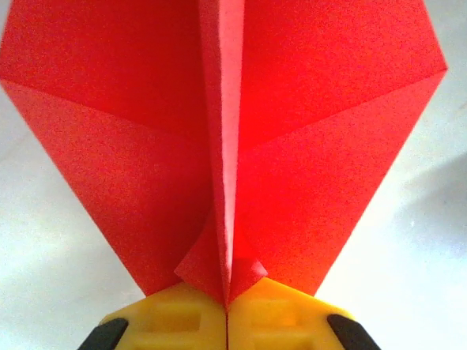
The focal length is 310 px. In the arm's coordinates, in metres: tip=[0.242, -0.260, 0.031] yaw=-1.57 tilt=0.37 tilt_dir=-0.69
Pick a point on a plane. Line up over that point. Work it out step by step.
Plane: pixel (127, 99)
Where the gripper would land: (216, 260)
Error right in the picture ≈ -0.024 m
Error up in the picture ≈ 0.054 m
Picture right, in the arm's axes = (cos(yaw), sin(yaw)) = (cos(-1.57), sin(-1.57)) = (0.001, -1.000)
Picture up, in the arm's axes = (-sin(yaw), cos(yaw)) = (1.000, 0.001)
Move = error right × picture right + error up × picture up = -0.024 × (0.001, -1.000) + 0.054 × (1.000, 0.001) = (0.054, 0.024) m
Goal = tip + move = (0.242, -0.260) + (0.054, 0.024) = (0.296, -0.236) m
Length of the move = √(0.054² + 0.024²) = 0.059 m
Lined up before the move (within 0.02 m)? 0.059 ≥ 0.02, so no
